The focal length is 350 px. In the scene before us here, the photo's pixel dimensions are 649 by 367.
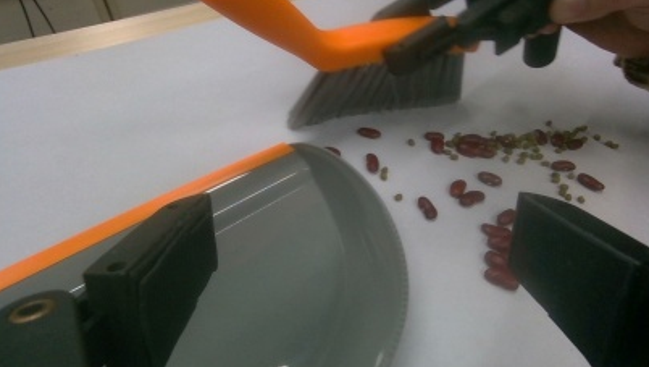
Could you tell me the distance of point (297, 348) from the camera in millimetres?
152

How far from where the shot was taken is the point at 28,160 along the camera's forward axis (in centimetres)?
21.8

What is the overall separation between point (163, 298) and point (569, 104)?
350 mm

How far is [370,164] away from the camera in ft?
0.758

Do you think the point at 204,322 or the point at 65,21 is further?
the point at 65,21

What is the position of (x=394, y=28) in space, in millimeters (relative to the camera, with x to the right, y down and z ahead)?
(41, -91, 207)

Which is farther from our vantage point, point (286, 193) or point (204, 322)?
point (286, 193)

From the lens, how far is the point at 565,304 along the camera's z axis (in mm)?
73

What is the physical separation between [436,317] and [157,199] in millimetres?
162

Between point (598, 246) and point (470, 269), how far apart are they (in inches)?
5.04

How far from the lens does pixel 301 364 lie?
14.7 centimetres

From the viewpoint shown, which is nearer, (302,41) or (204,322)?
(204,322)

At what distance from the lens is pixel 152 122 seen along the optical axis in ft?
0.819

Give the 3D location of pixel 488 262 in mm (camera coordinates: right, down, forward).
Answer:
(89, 43, 187)

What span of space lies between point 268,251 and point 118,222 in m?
0.081

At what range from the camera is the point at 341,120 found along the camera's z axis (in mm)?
264

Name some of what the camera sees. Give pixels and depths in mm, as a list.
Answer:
- pan (309, 261): 181 mm

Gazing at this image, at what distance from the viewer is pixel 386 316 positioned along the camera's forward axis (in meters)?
0.164
